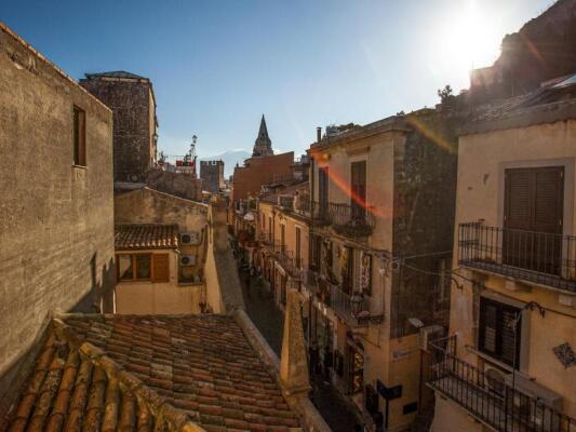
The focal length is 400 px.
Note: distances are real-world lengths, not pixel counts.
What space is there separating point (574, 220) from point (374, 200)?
23.8ft

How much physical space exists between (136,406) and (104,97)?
21.8 metres

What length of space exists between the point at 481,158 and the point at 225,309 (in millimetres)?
7902

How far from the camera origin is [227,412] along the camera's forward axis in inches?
210

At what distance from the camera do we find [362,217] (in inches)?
618

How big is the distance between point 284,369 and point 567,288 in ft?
19.7

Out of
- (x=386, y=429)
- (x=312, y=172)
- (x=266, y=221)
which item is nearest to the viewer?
(x=386, y=429)

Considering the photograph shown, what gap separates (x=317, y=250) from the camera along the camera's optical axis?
68.0 feet

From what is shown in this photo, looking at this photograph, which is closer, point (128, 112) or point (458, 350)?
point (458, 350)

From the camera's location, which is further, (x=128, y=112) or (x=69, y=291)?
(x=128, y=112)

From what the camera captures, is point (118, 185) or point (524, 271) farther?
point (118, 185)

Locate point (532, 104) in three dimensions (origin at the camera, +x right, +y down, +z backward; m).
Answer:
(6.21, -2.85, -10.31)

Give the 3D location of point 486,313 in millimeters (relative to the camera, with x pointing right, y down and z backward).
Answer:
(5300, 2610, -10776)

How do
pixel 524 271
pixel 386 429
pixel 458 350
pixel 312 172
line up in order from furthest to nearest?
pixel 312 172, pixel 386 429, pixel 458 350, pixel 524 271

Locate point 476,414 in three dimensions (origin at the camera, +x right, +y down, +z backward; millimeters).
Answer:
(4673, 4935, -10040)

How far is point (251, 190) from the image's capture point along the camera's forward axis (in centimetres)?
4522

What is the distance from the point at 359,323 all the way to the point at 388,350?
4.69ft

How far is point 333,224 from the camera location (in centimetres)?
1692

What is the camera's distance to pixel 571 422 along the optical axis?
862 centimetres

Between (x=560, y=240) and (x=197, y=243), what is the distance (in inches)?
534

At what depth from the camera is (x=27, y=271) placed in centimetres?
532

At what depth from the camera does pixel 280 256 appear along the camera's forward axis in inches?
1065

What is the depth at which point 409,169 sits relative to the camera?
14.4m
